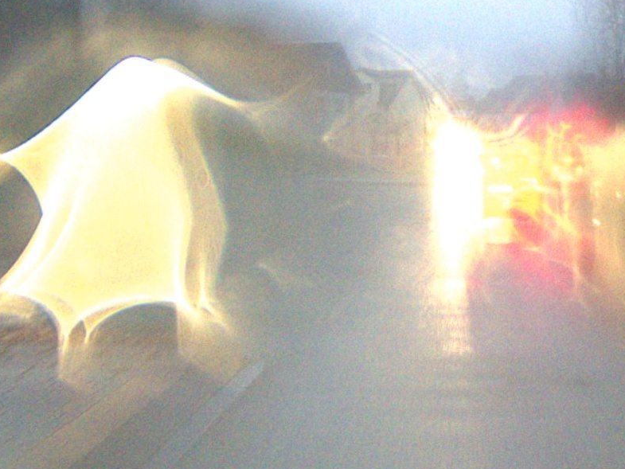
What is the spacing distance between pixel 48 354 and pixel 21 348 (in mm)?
521

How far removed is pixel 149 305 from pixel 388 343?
192 cm

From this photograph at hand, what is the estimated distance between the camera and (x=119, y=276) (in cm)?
1027

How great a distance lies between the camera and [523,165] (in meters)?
26.2

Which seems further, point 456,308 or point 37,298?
point 456,308

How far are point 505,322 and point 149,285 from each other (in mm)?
3281

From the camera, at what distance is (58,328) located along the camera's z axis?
398 inches

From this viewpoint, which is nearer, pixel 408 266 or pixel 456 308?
pixel 456 308

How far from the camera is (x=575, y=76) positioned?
1111 inches

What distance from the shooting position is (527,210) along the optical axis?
26.2 metres

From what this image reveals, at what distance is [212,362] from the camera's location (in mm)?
9151

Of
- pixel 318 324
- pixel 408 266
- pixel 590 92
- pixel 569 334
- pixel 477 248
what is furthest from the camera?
pixel 590 92

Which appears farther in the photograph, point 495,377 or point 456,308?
point 456,308

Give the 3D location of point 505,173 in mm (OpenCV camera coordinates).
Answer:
(3973, -1195, 26328)

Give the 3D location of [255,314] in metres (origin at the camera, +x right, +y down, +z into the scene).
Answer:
(-0.52, 0.71, 12.20)

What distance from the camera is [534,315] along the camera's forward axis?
40.4 feet

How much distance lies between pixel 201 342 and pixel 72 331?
3.84ft

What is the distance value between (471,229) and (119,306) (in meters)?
16.8

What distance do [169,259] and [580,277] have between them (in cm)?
770

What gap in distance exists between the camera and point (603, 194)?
20.8m

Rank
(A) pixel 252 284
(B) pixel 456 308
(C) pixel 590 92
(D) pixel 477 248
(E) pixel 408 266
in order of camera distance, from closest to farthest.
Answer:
1. (B) pixel 456 308
2. (A) pixel 252 284
3. (E) pixel 408 266
4. (D) pixel 477 248
5. (C) pixel 590 92

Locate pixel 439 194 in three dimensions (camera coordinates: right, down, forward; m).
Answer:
(2.61, -0.78, 26.52)

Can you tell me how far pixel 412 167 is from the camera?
5711 cm
